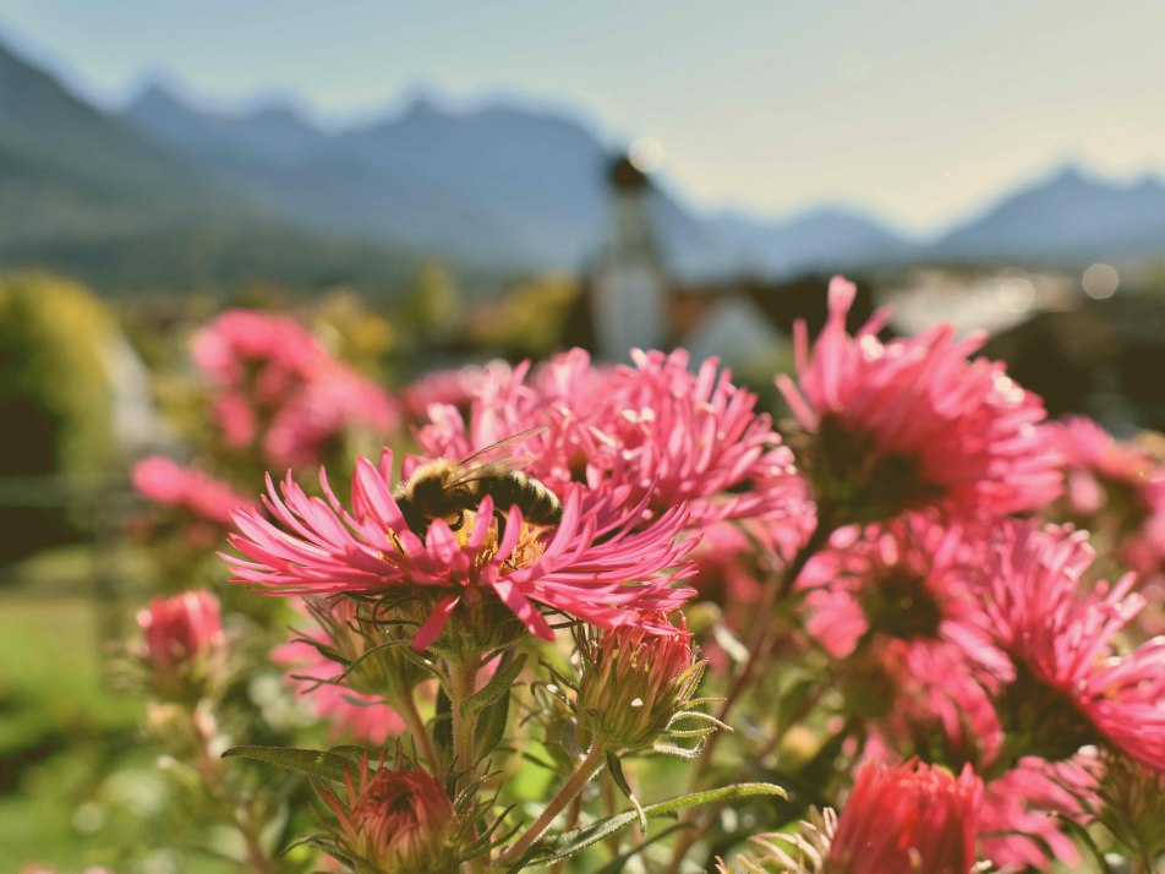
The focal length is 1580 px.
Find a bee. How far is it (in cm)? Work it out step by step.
Position in the image: (474, 485)
Edge pixels: (393, 496), (553, 492)
Size in pixels = √((553 − 393)² + (496 − 492)²) = 160 px
Real size ≈ 1.4 cm
Depth = focal length × real size / size in pixels = 1580 × 1.4 / 160 = 13.8 cm
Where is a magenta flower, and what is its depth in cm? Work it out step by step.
Position in the image: (461, 556)
Edge pixels: (234, 537), (674, 574)
Size in pixels = √((674 − 234)² + (574 − 537)²) = 442 px
Real size ≈ 3.4 cm
Depth = focal length × real size / size in pixels = 1580 × 3.4 / 442 = 12.2 cm
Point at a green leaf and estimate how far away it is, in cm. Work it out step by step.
Position in the image: (625, 818)
Edge pixels: (510, 867), (777, 786)
Size in pixels = √((777 − 510)² + (867 − 786)²) = 279 px
Real size ≈ 2.3 cm
Depth = focal length × real size / size in pixels = 1580 × 2.3 / 279 = 13.0 cm
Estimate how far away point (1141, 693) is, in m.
0.143
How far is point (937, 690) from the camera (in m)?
0.169
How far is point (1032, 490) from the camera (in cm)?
16.2
